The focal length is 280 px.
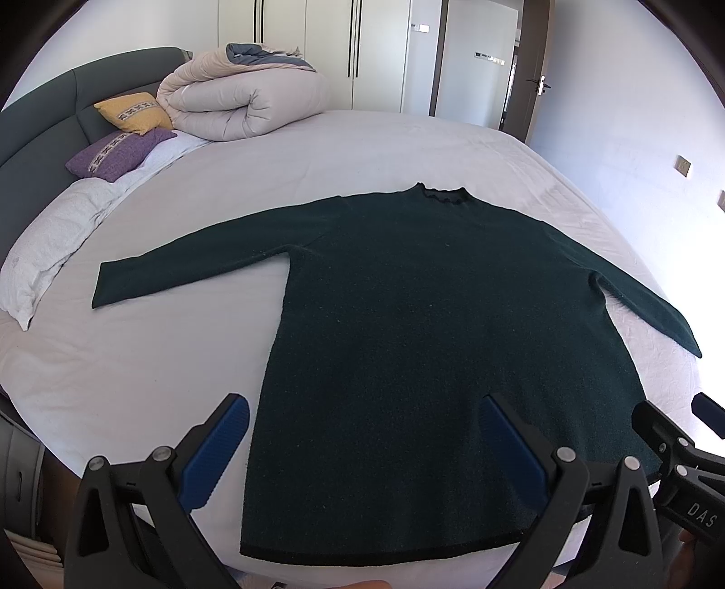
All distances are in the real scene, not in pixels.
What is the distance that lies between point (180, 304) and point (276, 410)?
22.3cm

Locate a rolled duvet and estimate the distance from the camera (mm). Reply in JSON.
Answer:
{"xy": [240, 100], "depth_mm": 725}

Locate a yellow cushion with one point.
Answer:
[132,111]

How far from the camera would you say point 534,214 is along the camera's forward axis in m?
0.486

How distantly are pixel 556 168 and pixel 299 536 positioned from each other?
222.5 centimetres

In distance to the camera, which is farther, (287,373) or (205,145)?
(205,145)

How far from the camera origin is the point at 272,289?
13.07 inches

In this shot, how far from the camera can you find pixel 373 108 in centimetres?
174.8

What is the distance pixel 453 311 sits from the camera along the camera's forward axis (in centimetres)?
28.5

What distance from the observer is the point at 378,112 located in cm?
114.3

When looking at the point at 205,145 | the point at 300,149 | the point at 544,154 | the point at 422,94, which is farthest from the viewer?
the point at 422,94

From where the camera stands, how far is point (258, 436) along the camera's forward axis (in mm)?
193

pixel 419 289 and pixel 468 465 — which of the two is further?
pixel 419 289

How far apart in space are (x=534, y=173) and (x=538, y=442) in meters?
0.909

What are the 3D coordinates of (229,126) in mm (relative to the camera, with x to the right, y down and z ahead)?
(-507, -720, 797)

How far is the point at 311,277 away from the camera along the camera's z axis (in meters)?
0.312

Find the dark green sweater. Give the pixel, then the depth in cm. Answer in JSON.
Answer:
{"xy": [408, 317], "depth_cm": 27.7}

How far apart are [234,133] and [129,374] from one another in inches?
38.10

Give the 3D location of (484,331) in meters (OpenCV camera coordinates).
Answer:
(0.124, 0.017, 0.265)

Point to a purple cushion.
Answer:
[113,154]

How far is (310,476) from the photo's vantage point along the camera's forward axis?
0.175 m
